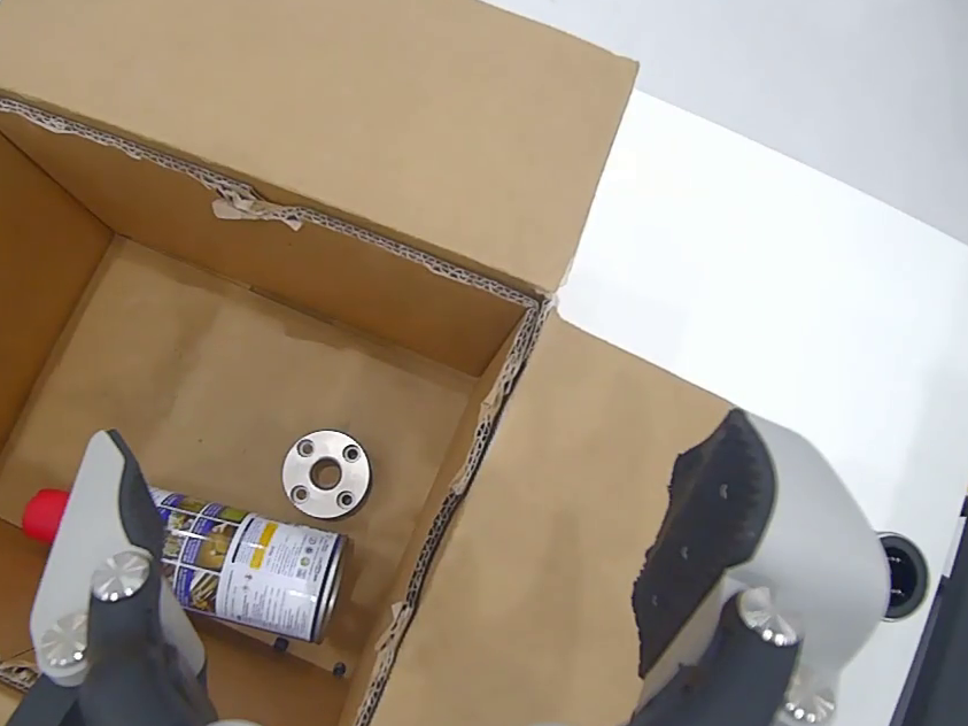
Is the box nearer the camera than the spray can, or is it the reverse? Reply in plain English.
Comparing the box with the spray can, the nearer to the camera is the box.

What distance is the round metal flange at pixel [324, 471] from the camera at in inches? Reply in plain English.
The estimated depth of the round metal flange at pixel [324, 471] from the camera is 14.3 inches.

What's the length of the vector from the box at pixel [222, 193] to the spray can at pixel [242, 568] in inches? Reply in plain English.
A straight line from the box at pixel [222, 193] to the spray can at pixel [242, 568] would be 7.7 inches long.

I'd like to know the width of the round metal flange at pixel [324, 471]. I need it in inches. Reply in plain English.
In reality, the round metal flange at pixel [324, 471] is 2.2 inches wide.

